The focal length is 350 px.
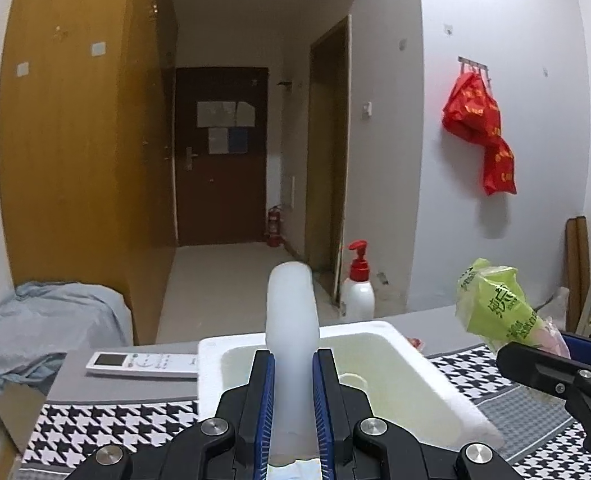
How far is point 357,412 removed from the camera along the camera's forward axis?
84 mm

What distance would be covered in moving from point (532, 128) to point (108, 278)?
2307 mm

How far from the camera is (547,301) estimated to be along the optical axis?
1.787 metres

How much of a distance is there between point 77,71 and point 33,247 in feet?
2.491

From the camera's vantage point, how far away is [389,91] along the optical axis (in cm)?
164.0

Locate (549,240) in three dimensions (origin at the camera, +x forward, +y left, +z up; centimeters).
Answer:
(181.3, -164.7, 4.0)

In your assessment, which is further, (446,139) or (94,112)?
(446,139)

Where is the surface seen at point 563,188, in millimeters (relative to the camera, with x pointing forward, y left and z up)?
(1758, -1751, 385)

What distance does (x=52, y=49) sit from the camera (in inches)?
39.35

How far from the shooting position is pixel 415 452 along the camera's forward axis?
6.4 cm

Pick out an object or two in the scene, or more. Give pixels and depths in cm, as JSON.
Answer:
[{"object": "white foam box", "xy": [435, 408], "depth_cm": 20.4}, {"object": "houndstooth table", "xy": [109, 428], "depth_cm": 33.9}]

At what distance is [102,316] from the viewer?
1124mm

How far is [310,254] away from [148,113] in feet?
5.951

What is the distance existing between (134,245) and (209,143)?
94.32 inches

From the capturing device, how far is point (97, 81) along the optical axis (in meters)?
1.103

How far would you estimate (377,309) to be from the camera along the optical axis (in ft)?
6.205

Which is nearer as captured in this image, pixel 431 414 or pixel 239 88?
pixel 431 414

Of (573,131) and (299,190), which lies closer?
(573,131)
